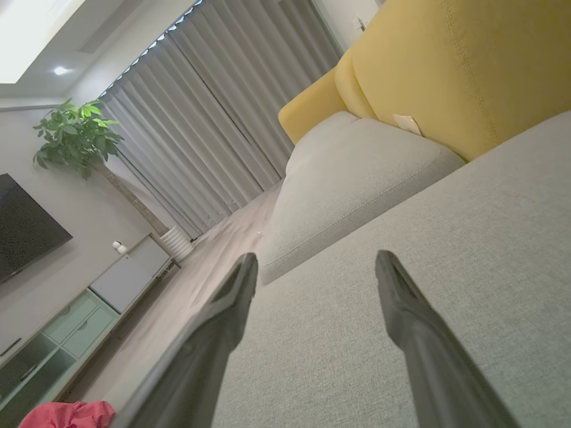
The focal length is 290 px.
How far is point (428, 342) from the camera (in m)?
0.072
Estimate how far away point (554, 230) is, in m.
0.243
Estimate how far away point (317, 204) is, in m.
0.765
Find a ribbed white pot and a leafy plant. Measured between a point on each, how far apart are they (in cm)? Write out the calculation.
Ribbed white pot: pixel (176, 239), depth ~ 346.6 cm
Leafy plant: pixel (72, 128), depth ~ 286.8 cm
Offset across the image ~ 137.8 cm
Depth offset = 346.6 - 286.8 = 59.8 cm
Distance = sqrt(offset across the image**2 + depth offset**2) = sqrt(137.8**2 + 59.8**2) = 150.2 cm
